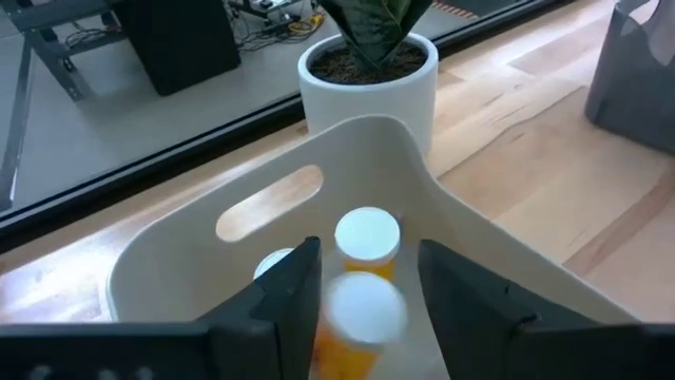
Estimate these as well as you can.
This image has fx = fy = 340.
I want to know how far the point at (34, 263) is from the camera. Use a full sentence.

By my estimate, the point at (34, 263) is 235 millimetres from the camera.

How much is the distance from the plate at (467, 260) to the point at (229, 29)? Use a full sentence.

I can't spot any plate.

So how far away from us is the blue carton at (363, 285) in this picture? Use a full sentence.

I can't see the blue carton here.

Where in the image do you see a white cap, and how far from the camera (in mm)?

(362, 317), 112 millimetres

